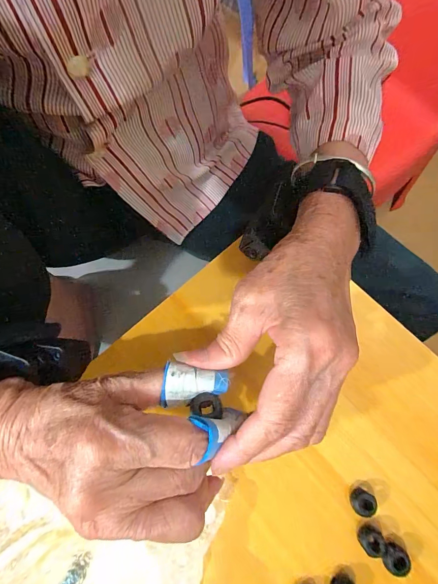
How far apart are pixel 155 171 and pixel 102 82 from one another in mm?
93

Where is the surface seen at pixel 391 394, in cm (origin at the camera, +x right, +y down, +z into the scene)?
(14.4, 8.5, 25.2)

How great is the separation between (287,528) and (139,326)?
0.196m

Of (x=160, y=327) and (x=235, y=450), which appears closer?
(x=235, y=450)

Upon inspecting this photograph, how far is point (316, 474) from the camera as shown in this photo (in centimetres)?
23.2

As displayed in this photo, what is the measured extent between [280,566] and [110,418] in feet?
0.601

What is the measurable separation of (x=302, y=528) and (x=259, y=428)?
146 mm

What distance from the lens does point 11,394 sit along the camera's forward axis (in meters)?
0.168

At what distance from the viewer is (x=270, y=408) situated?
0.137 metres

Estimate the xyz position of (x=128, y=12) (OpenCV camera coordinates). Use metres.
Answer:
(-0.050, -0.154, 0.166)

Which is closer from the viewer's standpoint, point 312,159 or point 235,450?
point 235,450

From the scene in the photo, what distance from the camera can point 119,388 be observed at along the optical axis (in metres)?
0.165

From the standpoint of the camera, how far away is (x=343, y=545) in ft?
0.715

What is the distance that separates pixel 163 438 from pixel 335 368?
0.086 metres

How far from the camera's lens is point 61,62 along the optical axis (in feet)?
0.550

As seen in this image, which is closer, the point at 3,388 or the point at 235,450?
the point at 235,450

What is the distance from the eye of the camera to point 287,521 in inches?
8.84

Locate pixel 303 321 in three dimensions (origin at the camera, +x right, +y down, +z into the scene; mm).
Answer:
(40, 14, 142)

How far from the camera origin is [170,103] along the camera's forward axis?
0.831 feet

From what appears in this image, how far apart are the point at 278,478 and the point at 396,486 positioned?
88mm

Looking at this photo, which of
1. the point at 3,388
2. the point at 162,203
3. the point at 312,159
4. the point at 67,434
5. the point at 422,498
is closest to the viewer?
the point at 67,434

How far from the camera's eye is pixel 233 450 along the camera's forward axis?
0.473 feet

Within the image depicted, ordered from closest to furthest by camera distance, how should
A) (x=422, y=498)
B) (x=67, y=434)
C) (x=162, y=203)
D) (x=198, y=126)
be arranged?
(x=67, y=434), (x=422, y=498), (x=198, y=126), (x=162, y=203)
